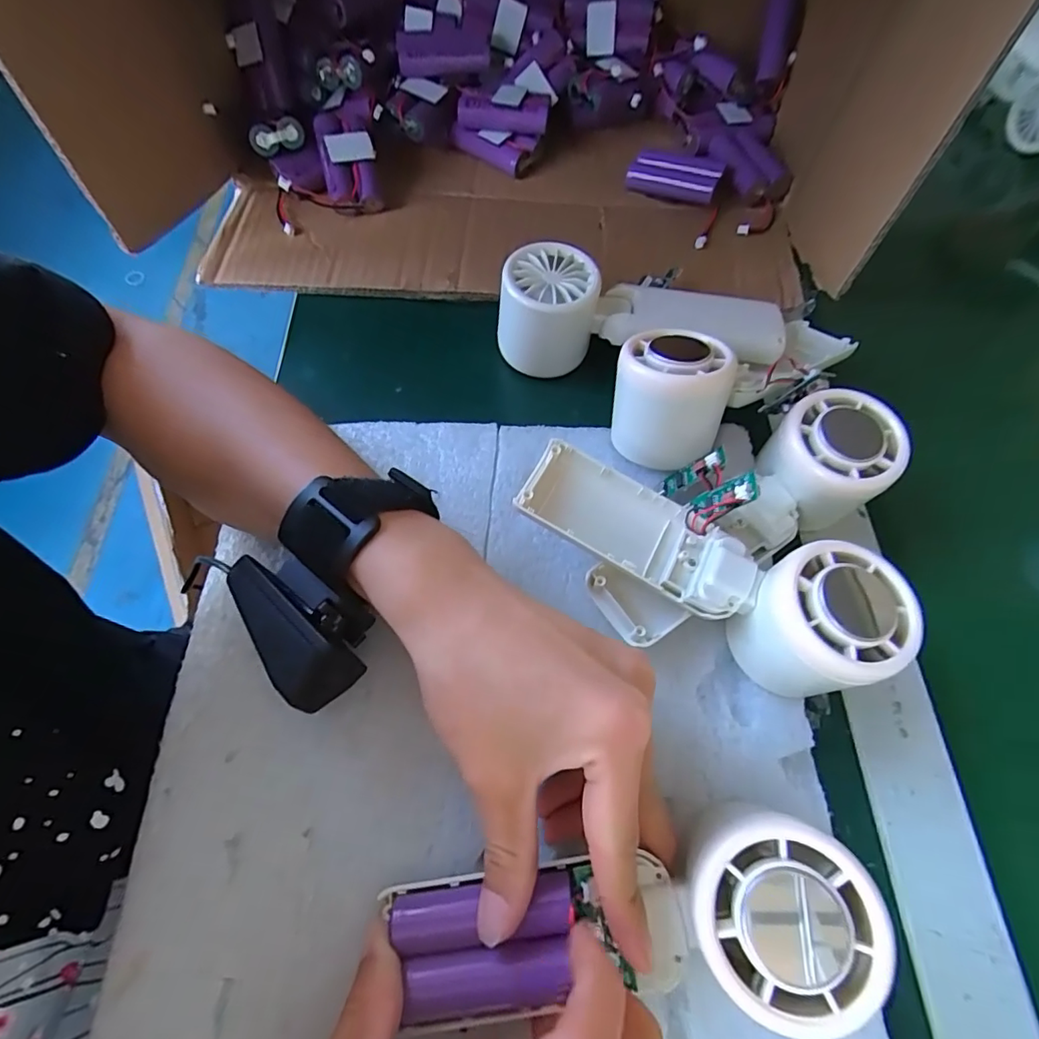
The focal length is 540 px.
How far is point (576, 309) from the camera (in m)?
0.288
